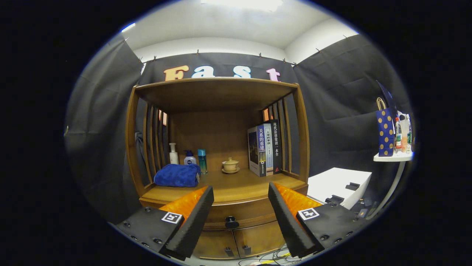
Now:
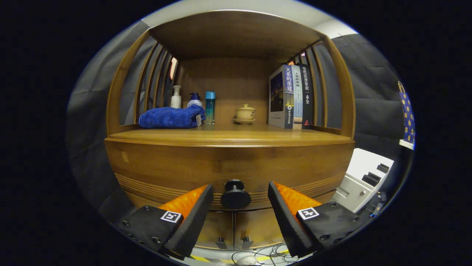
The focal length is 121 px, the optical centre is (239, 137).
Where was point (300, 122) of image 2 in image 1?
[271, 170]
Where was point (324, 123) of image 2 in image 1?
[289, 169]
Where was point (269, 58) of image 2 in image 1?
[246, 109]
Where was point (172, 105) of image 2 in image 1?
[172, 161]
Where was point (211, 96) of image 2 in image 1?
[202, 153]
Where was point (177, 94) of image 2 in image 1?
[174, 151]
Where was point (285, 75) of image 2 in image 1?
[259, 136]
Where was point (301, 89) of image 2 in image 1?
[272, 145]
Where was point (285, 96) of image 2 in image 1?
[259, 154]
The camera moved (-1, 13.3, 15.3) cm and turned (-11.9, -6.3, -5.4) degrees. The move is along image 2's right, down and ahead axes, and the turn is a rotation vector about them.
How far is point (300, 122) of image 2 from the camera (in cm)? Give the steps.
Same point in image 1: (271, 170)
Lens distortion: too large to triangulate
Depth ≈ 35.4 cm
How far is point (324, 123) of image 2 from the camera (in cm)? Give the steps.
Same point in image 1: (289, 169)
Lens distortion: too large to triangulate
Depth ≈ 29.6 cm
